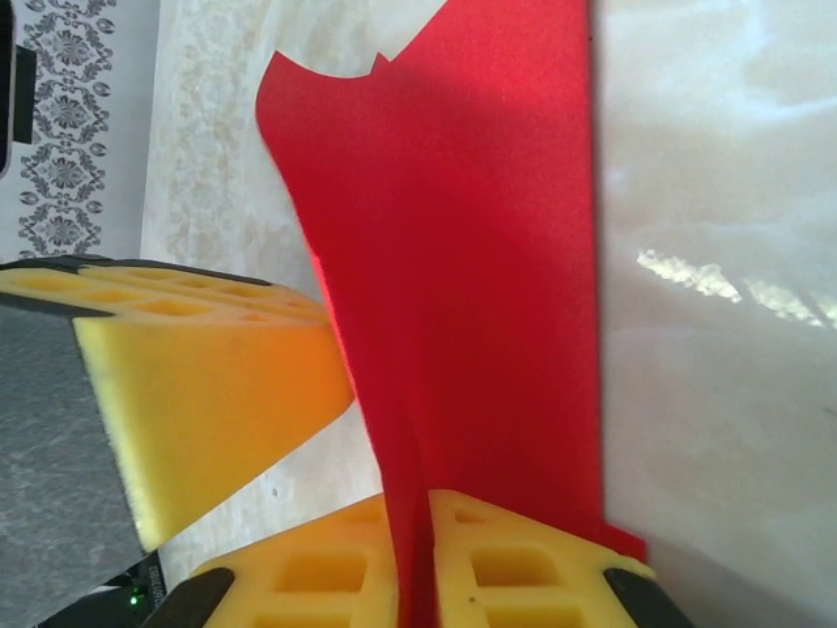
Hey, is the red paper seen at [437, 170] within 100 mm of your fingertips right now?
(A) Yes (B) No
A
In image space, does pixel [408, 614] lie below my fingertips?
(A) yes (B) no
A
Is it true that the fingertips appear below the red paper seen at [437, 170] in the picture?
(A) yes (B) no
A
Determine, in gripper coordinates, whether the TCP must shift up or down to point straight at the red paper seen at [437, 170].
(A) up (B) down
A
